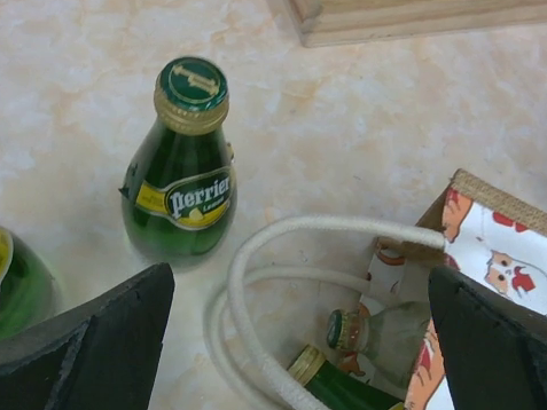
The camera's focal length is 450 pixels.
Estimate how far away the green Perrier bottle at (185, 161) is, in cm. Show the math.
True size ~ 4.8 cm
Edge pixels: (140, 147), (234, 178)
Size in pixels = sqrt((234 - 140)**2 + (178 - 147)**2) = 99 px
Distance from the camera = focal length * true size / size in pixels = 450 * 4.8 / 99 = 21.8 cm
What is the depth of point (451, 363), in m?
0.13
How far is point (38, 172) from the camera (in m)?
0.32
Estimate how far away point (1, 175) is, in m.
0.31
